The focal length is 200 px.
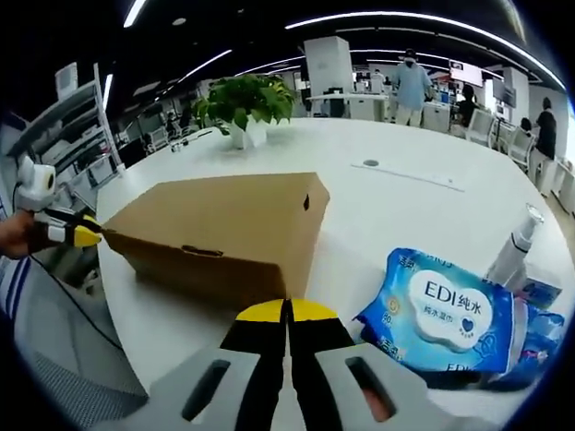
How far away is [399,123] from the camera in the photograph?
2.163 meters

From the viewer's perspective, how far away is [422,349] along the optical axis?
0.325ft

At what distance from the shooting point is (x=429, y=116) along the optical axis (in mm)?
1894

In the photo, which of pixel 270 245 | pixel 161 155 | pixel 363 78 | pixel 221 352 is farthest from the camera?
pixel 363 78

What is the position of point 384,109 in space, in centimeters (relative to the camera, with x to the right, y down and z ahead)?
(164.2, -179.6, 264.4)

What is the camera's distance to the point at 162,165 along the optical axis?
2.686 feet

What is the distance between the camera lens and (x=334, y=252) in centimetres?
24.6

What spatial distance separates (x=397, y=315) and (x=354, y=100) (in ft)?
10.576

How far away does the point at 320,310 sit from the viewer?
0.094 metres

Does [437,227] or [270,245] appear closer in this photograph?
[270,245]

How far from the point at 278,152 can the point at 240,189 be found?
411 millimetres

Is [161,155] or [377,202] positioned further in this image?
[161,155]

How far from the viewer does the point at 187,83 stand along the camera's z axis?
4.389 metres

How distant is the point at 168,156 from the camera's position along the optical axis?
38.27 inches

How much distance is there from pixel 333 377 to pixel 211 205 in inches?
7.51

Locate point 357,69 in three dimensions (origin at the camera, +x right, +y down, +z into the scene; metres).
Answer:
(2.196, -4.558, 4.529)

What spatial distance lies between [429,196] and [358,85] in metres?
5.543
